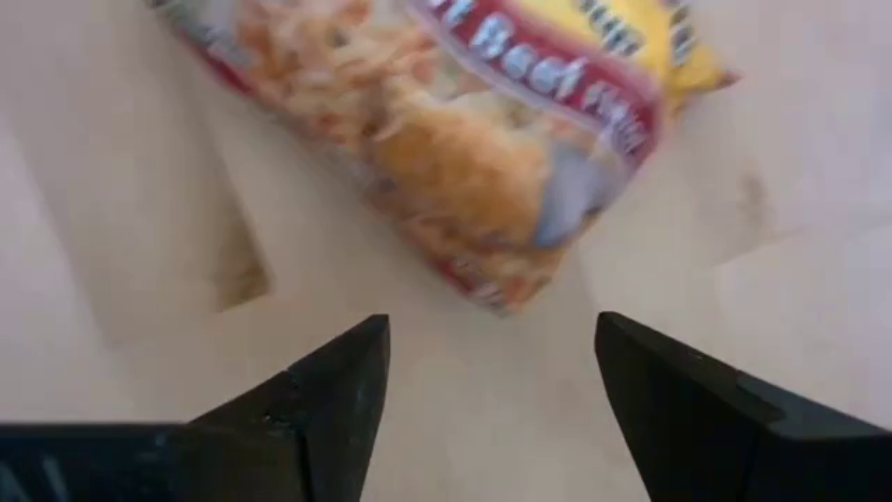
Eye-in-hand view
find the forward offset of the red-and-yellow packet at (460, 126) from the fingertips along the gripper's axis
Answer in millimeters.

8

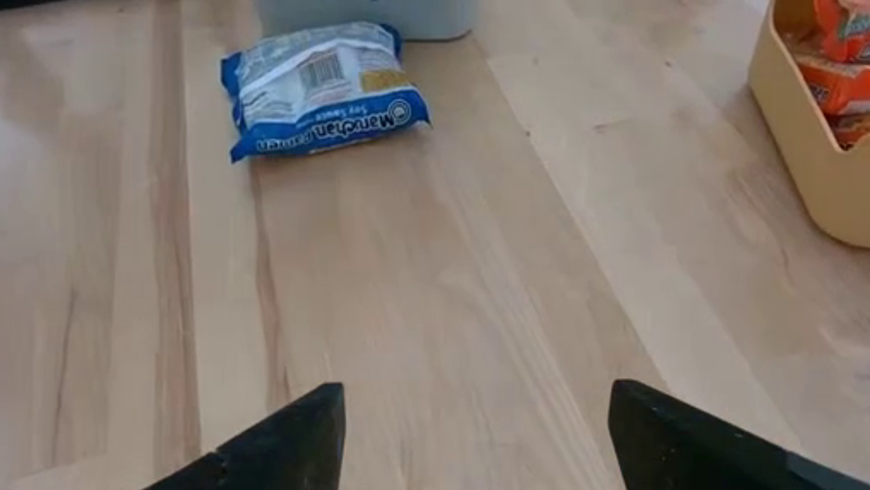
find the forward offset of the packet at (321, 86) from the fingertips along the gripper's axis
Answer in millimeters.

293

